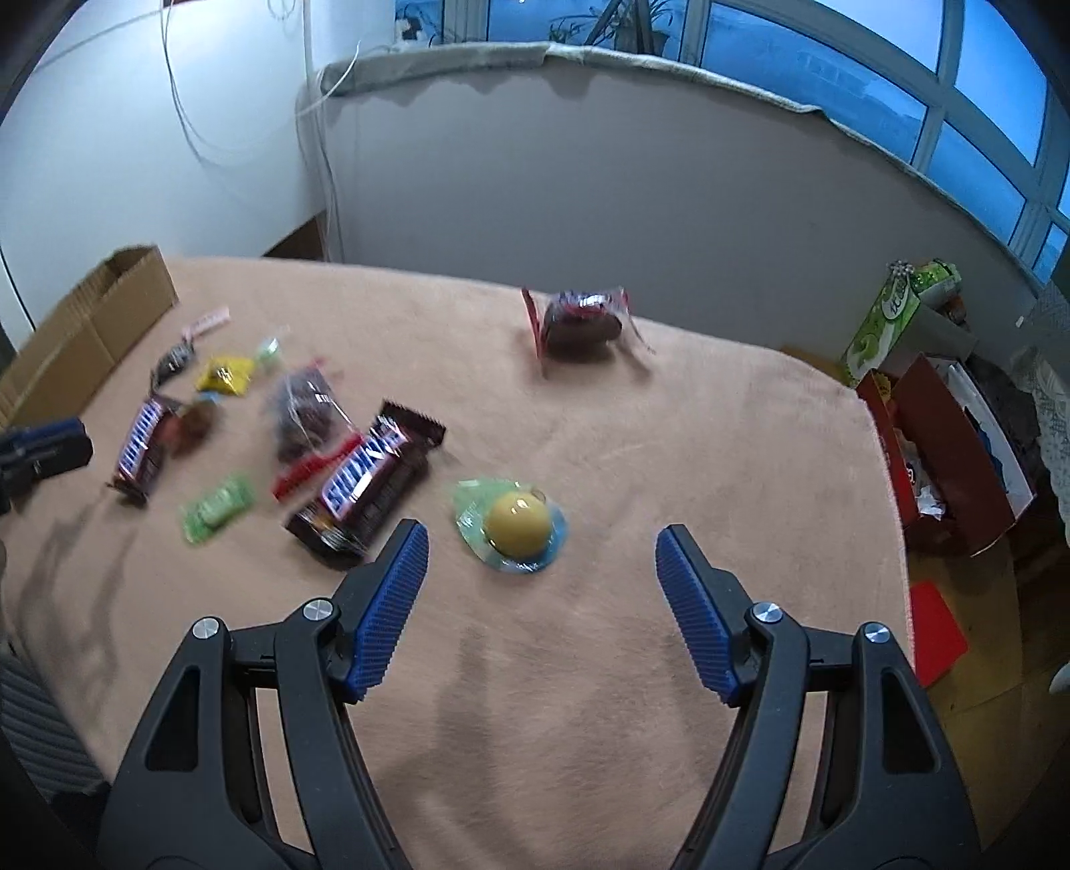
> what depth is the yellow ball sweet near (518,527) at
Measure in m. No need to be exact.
0.16 meters.
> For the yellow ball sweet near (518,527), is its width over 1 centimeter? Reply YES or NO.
YES.
